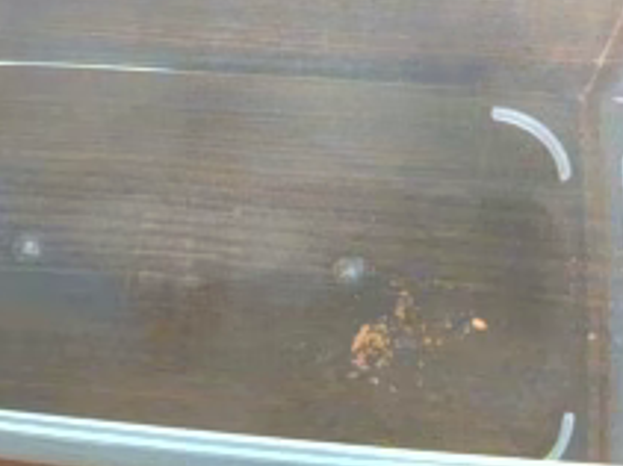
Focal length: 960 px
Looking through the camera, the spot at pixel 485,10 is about 36 centimetres away.
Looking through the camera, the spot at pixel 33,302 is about 34 centimetres away.
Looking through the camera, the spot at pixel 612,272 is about 35 centimetres away.
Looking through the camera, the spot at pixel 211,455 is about 22 centimetres away.
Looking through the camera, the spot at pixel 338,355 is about 33 centimetres away.
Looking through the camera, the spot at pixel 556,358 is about 34 centimetres away.
